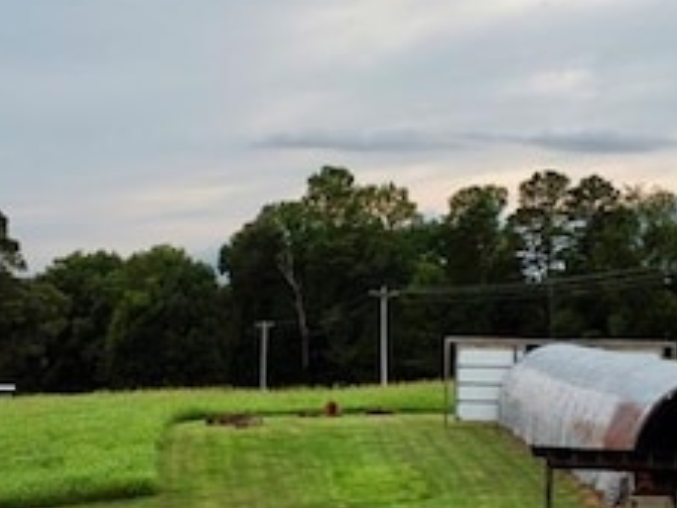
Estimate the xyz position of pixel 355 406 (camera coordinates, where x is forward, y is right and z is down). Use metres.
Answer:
(48.49, 0.64, 5.74)

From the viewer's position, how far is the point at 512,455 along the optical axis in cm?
3660

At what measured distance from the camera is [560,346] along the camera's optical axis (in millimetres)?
41764

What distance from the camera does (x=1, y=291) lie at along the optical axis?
231 ft

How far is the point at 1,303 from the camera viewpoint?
2772 inches

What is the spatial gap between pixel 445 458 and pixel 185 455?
7961 millimetres

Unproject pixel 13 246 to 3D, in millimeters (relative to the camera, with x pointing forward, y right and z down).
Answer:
(70765, -17380, -345)

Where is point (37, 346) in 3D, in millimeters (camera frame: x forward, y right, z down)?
(72376, -16522, 5135)

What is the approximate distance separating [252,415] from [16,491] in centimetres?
1356

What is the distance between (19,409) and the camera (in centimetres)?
5273

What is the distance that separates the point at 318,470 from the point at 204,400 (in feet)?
52.8

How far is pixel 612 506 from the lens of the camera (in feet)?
91.1

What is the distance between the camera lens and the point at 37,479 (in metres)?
35.0

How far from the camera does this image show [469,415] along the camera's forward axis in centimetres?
4383

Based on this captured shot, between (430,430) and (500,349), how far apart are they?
4.31 m

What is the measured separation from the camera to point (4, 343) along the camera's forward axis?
232ft
